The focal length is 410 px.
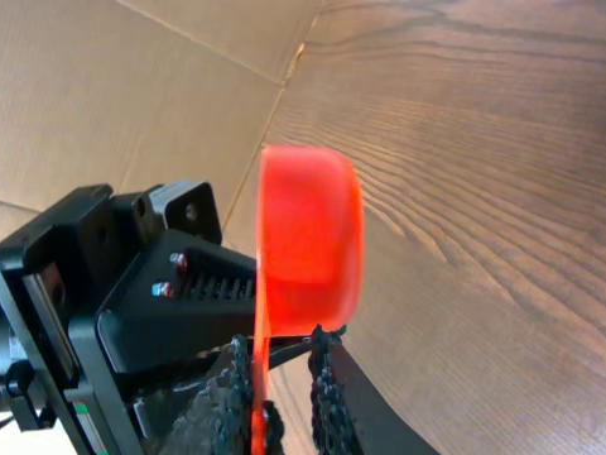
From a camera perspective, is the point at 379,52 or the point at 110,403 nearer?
the point at 110,403

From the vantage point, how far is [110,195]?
149mm

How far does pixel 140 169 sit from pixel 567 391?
2.274ft

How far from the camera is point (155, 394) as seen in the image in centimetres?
12.5

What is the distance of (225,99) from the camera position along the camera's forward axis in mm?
754

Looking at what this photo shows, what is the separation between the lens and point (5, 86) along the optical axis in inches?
23.87

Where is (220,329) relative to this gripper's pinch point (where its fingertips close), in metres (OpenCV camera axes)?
(-0.017, -0.003, 0.032)

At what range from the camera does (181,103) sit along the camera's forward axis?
72.4 centimetres

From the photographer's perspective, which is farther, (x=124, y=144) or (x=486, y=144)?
(x=124, y=144)

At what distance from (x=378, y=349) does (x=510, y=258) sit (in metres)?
0.160

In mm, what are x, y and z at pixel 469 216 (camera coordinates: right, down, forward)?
(151, -10, 389)

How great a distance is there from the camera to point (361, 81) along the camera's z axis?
1.935 ft

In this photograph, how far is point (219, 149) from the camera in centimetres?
78.5

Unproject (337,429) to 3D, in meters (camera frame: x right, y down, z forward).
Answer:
(0.005, 0.031, 0.063)

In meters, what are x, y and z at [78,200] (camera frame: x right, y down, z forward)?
(-0.079, -0.010, 0.138)

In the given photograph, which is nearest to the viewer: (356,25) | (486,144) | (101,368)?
(101,368)

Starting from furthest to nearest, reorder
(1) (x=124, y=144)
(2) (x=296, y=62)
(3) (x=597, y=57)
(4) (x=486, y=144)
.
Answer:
1. (2) (x=296, y=62)
2. (1) (x=124, y=144)
3. (4) (x=486, y=144)
4. (3) (x=597, y=57)

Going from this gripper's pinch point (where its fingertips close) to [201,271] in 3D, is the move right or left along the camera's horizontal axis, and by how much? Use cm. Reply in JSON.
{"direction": "left", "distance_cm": 3.0}

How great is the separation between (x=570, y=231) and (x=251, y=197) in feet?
1.799

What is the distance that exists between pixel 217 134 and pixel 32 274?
2.293 ft

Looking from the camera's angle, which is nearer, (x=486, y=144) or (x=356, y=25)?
(x=486, y=144)

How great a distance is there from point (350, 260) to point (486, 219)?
0.950 feet

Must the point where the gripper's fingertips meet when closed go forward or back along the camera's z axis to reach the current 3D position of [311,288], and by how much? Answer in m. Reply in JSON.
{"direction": "forward", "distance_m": 0.027}

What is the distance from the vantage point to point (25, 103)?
0.626 metres

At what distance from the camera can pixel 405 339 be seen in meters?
0.407

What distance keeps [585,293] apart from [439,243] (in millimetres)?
129

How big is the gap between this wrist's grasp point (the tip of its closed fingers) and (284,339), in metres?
0.046
